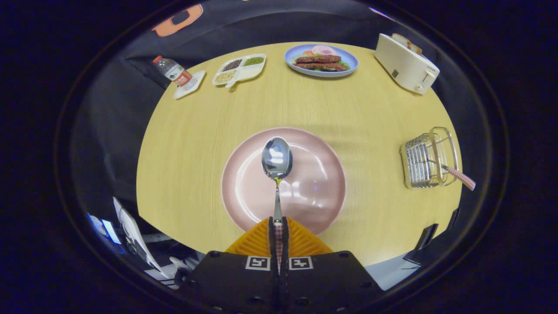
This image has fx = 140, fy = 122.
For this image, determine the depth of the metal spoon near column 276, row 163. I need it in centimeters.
Estimated at 17.2 cm.

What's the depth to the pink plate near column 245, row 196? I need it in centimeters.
That's 23.7 cm.

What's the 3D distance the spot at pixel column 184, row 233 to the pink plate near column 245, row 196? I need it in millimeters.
About 253 mm apart.

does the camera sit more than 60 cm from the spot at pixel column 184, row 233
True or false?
false

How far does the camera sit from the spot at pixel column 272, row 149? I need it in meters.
0.174 m.

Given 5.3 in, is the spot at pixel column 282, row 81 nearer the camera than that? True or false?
false

